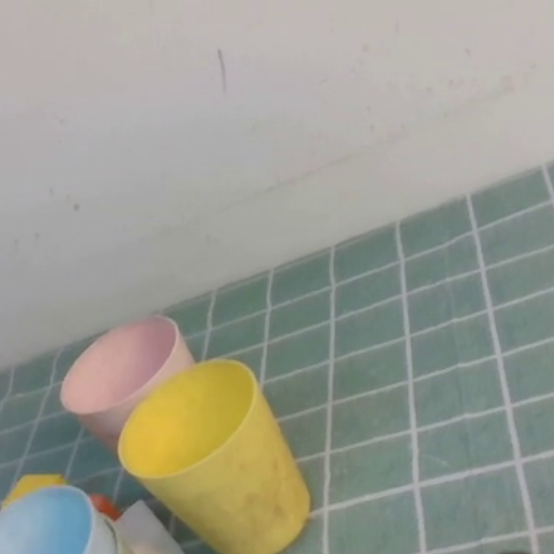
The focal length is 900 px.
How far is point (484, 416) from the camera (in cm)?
48.0
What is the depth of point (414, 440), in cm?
49.3
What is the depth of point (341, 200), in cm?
66.0
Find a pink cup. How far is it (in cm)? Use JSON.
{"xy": [137, 356], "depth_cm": 56.7}
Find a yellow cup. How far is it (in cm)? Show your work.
Location: (240, 472)
Edge pixels: (158, 498), (282, 436)
Size in the image = √((282 − 158)² + (498 − 436)²) = 139 px
Actual size ≈ 7.1 cm
Depth = focal length × actual size ÷ size in the image = 900 × 7.1 ÷ 139 = 46.0 cm
